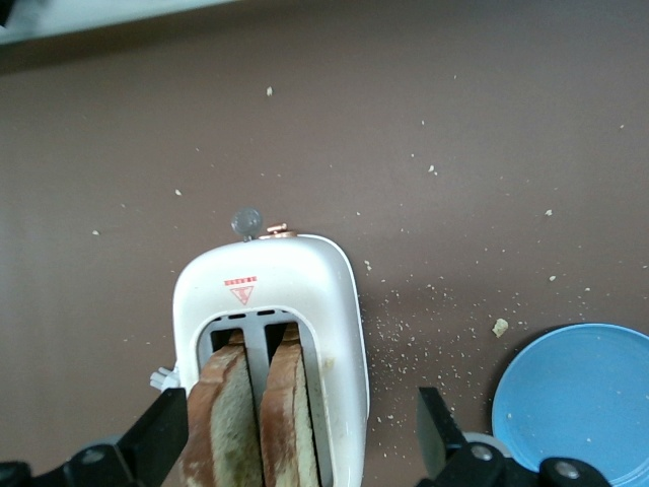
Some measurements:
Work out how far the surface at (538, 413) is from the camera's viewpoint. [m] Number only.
0.412
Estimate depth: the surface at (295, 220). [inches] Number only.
17.4
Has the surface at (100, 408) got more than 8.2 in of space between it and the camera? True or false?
true
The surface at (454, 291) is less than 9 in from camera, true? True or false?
false
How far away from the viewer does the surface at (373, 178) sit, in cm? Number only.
43.1
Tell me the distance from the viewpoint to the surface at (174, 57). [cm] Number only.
45.1
